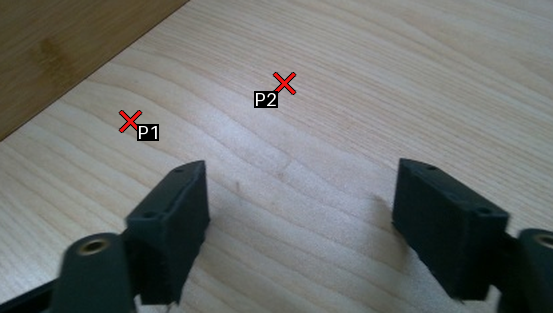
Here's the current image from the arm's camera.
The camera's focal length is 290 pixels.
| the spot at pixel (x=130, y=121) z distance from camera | 0.127 m. |
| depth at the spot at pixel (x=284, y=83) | 0.138 m. |
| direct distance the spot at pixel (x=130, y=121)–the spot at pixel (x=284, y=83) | 0.071 m. |
